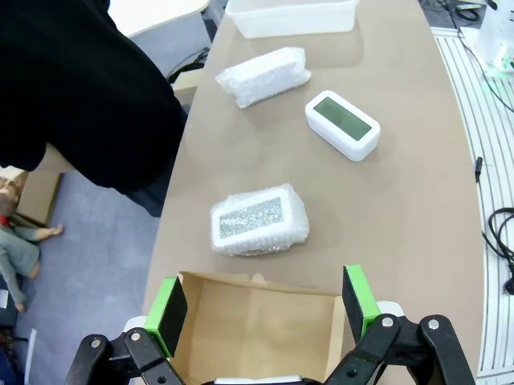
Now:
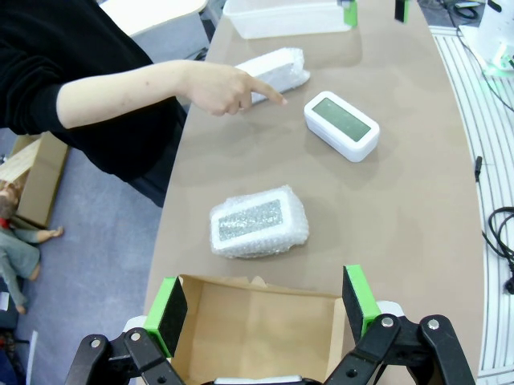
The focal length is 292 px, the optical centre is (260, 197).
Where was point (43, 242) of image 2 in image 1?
[43, 240]
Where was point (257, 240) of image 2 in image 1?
[257, 237]
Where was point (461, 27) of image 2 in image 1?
[462, 29]
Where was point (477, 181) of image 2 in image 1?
[477, 182]
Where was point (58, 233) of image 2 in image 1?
[57, 231]
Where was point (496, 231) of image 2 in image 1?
[496, 231]
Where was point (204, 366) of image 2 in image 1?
[203, 364]
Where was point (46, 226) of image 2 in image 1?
[47, 224]
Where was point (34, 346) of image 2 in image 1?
[32, 344]
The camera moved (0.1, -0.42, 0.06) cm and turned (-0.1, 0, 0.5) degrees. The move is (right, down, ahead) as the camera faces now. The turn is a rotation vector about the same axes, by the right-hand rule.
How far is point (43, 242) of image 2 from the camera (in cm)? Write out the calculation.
Same point in image 1: (43, 240)
Lens distortion: too large to triangulate
Depth by eye ≈ 200.8 cm
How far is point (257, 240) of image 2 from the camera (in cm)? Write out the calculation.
Same point in image 1: (257, 237)
Lens distortion: small
Without the rotation = (257, 237) rotated by (0.1, 0, -0.5) degrees = (257, 237)
Parallax in y = 237 − 240 = -3 px, too small to triangulate
Depth by eye ≈ 42.4 cm
